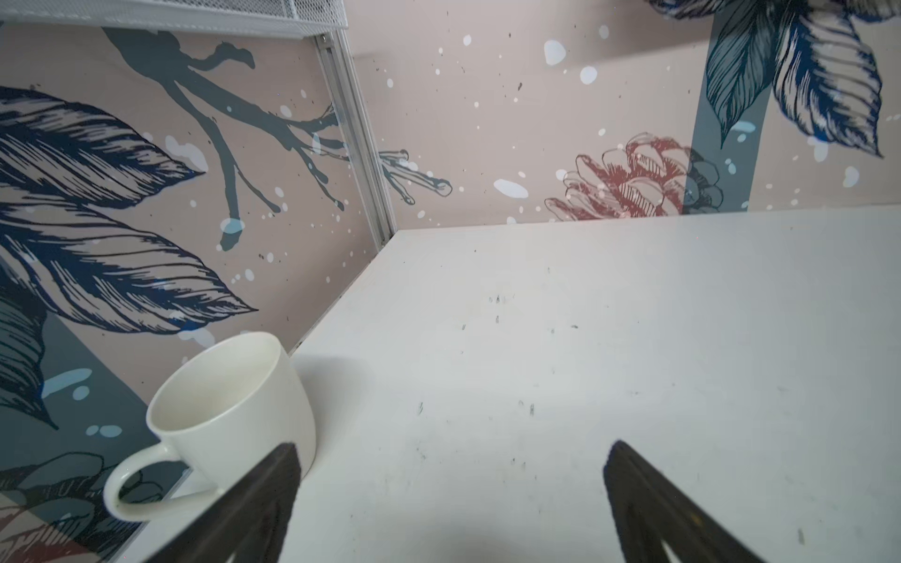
the white mug forward separation from the fingertips along the approach axis	0.13 meters.
the white mug lateral position vs fingertips	0.17 meters left.
